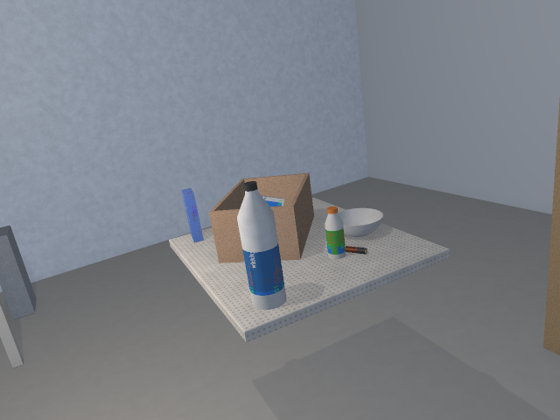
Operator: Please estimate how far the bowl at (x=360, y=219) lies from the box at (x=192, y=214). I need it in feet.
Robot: approx 1.9 feet
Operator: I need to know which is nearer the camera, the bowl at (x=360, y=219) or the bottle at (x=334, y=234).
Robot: The bottle is nearer the lens.
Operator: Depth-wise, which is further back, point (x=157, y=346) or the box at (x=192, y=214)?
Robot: point (x=157, y=346)
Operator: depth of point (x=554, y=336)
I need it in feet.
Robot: Its depth is about 6.7 feet.
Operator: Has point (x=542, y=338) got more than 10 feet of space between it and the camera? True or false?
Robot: False.
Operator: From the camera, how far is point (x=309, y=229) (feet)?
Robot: The camera is 4.9 feet from point (x=309, y=229).
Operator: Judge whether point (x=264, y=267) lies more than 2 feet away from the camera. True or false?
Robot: True.
